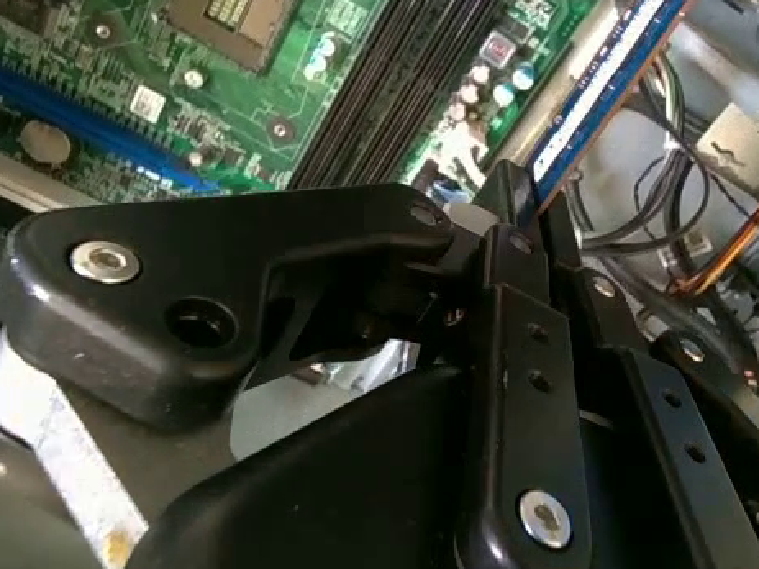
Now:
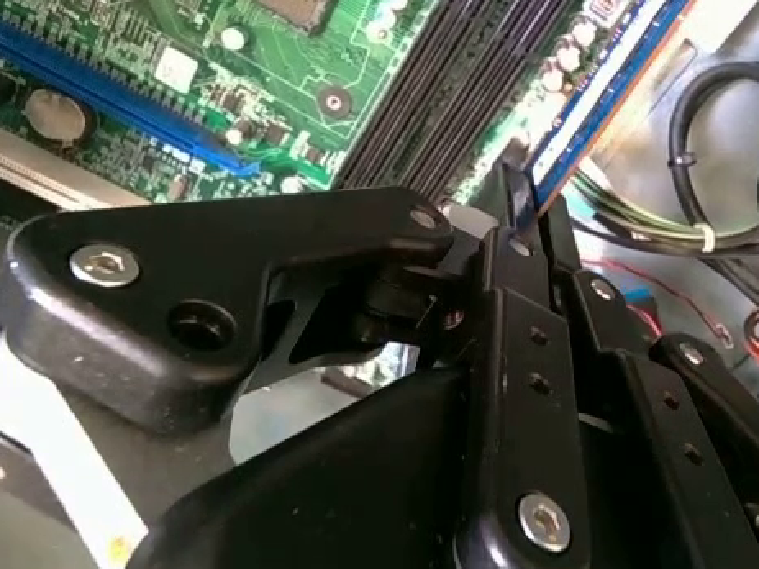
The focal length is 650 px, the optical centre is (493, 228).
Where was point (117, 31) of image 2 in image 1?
[97, 73]
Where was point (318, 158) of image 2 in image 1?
[268, 176]
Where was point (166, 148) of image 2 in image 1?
[139, 169]
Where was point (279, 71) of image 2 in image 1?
[233, 104]
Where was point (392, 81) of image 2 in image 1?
[327, 112]
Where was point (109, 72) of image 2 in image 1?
[91, 106]
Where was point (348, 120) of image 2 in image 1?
[292, 145]
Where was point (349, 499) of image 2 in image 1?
on the gripper
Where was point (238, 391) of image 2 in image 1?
on the gripper
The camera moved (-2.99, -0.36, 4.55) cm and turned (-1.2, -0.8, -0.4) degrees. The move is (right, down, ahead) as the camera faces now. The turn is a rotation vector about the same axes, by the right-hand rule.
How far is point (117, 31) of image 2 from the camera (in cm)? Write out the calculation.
In image 1: (97, 73)
Lens distortion: small
Corrected for the turn = (97, 73) rotated by (1.2, 0.8, 0.4) degrees = (108, 57)
Parallax in y = 57 - 31 = 26 px
Pixels from centre = 57 - 228 = -171 px
Depth = (focal length * move down - pixels from centre * move ahead) / parallax = (650 * (-0.36) - (-171) * 4.55) / 26 = (-234 - (-778.05)) / 26 = 544.05 / 26 = 20.9 cm
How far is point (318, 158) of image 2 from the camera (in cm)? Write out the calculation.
In image 1: (268, 176)
Lens distortion: small
Corrected for the turn = (268, 176) rotated by (1.2, 0.8, 0.4) degrees = (278, 161)
Parallax in x = 278 - 318 = -40 px
Pixels from centre = 278 - 493 = -215 px
Depth = (focal length * move right - pixels from centre * move ahead) / parallax = (650 * (-2.99) - (-215) * 4.55) / (-40) = (-1943.5 - (-978.25)) / (-40) = -965.25 / (-40) = 24.1 cm
